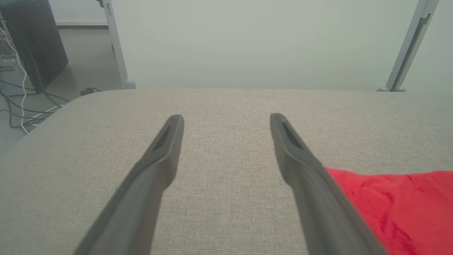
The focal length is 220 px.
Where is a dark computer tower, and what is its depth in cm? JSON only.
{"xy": [26, 19], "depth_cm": 111.2}
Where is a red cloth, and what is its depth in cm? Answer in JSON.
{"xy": [437, 212], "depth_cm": 22.0}
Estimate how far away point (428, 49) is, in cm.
72.7
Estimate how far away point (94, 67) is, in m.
1.613
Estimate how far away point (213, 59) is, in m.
0.761
